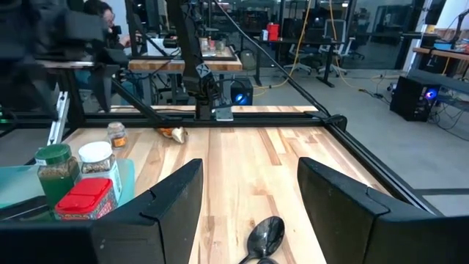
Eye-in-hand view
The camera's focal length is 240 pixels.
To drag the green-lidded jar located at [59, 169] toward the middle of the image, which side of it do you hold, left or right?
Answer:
right
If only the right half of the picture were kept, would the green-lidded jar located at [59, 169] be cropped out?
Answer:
yes
